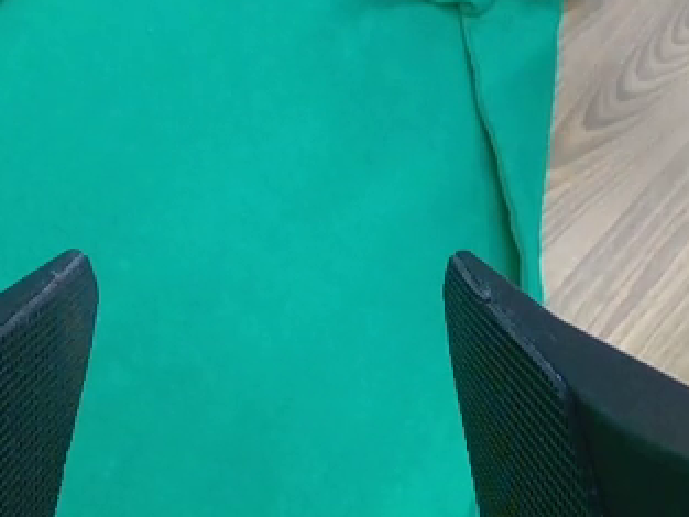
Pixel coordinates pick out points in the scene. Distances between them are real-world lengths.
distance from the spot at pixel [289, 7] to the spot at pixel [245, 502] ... 20.3cm.
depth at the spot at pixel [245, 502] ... 31.9cm.
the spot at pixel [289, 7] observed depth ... 36.7cm.
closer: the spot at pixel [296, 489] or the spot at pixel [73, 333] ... The spot at pixel [73, 333].
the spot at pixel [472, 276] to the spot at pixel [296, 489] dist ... 21.4cm.
